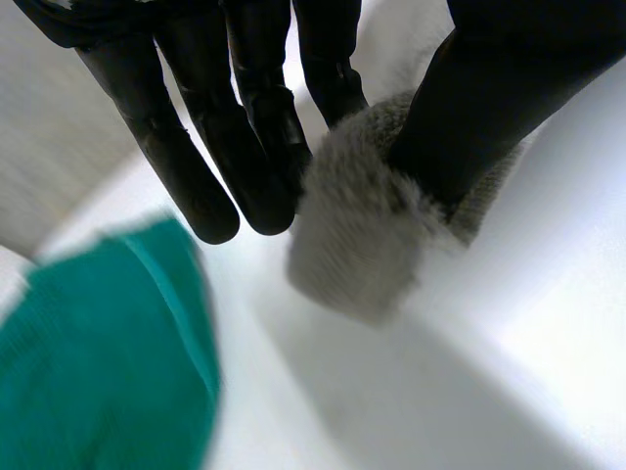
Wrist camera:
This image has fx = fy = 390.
How far is the spot at (132, 251) from where the picture was taken? A rough figure will do. 29 cm
How far is the spot at (10, 289) from where the picture was taken? A rough figure will do. 53 cm
How far is the spot at (5, 127) from where the picture was taken? A rough figure will do. 53 cm
How far is the spot at (284, 302) from where the picture was taken? A rough figure will do. 26 cm
How far is the spot at (232, 263) from where the picture was taken? A rough figure will do. 31 cm
How far is the spot at (295, 363) from where the picture was taken? A rough figure will do. 23 cm
Please verify whether the lens is less than 50 cm from the spot at (158, 360). Reply YES or NO. YES
